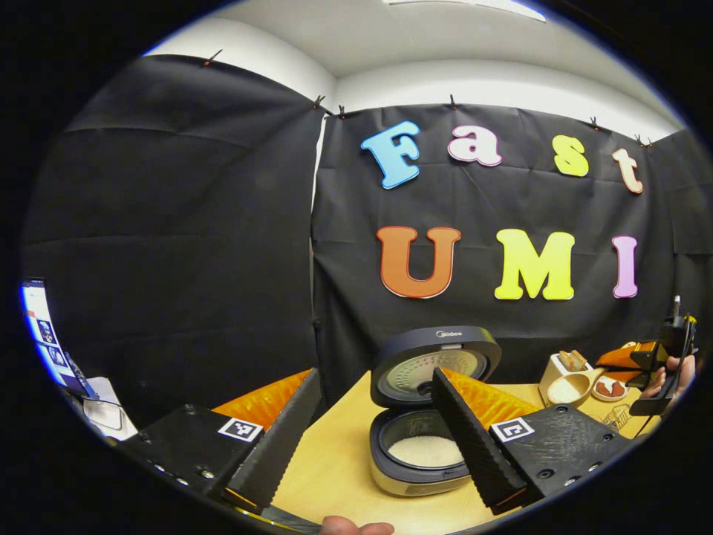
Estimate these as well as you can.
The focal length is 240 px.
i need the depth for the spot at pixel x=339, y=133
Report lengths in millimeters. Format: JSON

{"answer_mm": 980}

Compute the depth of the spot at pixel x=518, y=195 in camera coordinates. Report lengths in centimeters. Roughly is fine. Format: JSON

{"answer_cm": 73}

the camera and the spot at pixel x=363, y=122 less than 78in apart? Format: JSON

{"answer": true}

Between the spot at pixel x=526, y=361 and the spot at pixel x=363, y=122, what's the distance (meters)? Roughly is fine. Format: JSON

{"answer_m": 1.38}

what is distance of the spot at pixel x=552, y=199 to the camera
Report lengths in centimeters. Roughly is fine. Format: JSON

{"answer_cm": 66}

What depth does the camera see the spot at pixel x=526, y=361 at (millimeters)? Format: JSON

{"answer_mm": 670}

